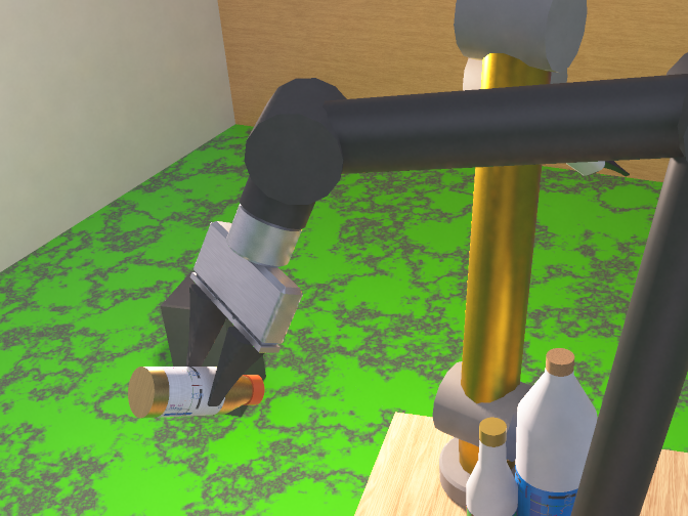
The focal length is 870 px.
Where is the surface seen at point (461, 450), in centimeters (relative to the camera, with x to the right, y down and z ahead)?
(15.8, 26.0, 116.9)

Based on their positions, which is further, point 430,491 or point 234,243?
point 430,491

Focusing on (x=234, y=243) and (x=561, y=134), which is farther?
(x=234, y=243)

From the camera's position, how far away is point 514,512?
99.7cm

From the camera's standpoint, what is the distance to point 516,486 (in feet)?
3.26

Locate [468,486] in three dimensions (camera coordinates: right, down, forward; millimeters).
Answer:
(143, 264, 1000)

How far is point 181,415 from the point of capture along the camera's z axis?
2.619 ft

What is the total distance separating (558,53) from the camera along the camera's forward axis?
91.1 cm

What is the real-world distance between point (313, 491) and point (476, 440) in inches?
42.28

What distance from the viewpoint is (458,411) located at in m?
1.12

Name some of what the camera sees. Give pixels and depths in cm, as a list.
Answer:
- bottle (186, 392): 78.7 cm

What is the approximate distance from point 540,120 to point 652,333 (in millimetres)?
204

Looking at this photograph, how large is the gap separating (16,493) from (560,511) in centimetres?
162.6

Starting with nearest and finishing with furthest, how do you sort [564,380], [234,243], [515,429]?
1. [234,243]
2. [564,380]
3. [515,429]

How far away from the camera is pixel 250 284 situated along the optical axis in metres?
0.76

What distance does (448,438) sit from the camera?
1282mm

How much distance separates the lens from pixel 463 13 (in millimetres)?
927

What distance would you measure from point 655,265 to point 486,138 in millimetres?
170
